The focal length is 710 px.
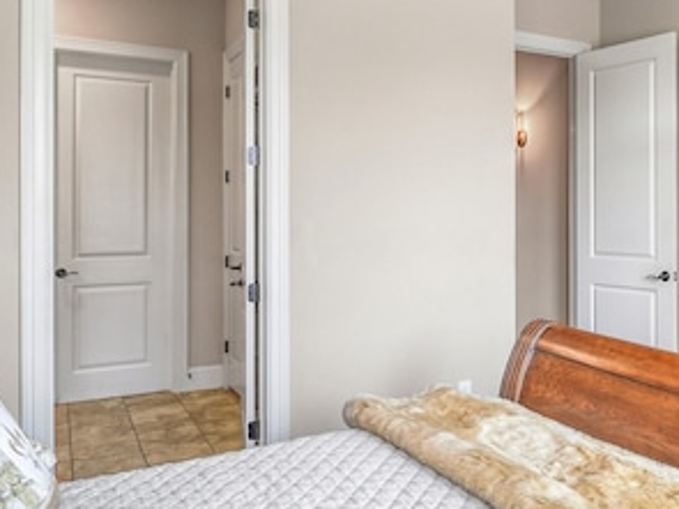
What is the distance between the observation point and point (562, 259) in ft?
15.8

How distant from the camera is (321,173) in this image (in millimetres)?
3193

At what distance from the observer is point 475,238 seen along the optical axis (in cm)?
351

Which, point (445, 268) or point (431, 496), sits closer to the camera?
point (431, 496)

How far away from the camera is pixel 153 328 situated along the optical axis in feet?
17.2

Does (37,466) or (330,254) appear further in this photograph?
(330,254)

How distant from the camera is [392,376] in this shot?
3349mm

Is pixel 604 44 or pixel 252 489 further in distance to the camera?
pixel 604 44

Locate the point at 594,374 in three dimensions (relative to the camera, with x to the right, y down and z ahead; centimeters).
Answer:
(72, 34, 191)

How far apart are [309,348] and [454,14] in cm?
175

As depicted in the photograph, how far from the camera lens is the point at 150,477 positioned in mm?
1798

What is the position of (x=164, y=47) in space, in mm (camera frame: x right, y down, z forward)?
(-1135, -1408, 5113)

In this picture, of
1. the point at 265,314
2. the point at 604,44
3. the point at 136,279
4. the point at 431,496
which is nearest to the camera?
the point at 431,496

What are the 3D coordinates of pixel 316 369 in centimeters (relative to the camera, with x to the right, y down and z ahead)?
(-8, 50, 321)

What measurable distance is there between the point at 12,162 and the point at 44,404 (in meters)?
0.87

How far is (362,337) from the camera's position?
3.29m

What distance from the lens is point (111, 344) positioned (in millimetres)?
5153

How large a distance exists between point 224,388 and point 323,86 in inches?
109

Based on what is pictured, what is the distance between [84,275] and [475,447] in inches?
155

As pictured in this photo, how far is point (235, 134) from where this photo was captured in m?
4.76

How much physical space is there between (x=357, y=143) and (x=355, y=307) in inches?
29.2

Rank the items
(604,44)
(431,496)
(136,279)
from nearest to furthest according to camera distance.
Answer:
(431,496) → (604,44) → (136,279)

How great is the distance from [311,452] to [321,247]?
4.71 feet
